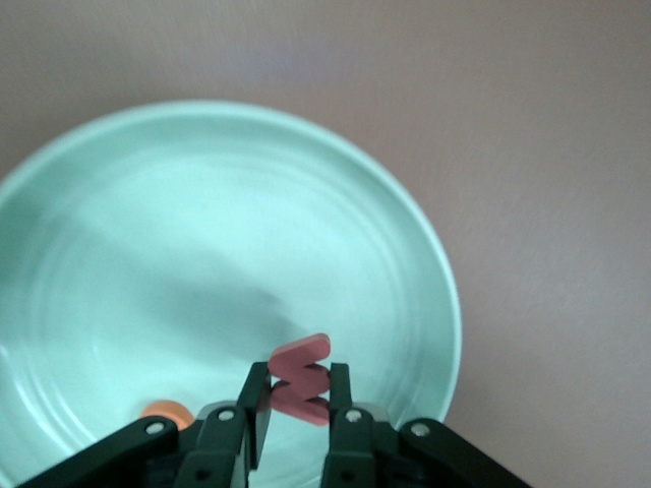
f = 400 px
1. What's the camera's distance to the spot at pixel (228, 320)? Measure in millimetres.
Roughly 174 millimetres from the viewpoint.
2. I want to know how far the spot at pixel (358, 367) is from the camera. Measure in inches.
7.3 inches or so.
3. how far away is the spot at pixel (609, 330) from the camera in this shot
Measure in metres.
I'd say 0.205 metres.
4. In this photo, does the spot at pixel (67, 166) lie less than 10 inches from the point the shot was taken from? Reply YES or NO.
YES
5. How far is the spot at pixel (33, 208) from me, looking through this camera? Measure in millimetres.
Roughly 143 millimetres from the viewpoint.
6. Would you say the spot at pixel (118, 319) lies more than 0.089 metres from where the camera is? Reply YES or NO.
YES
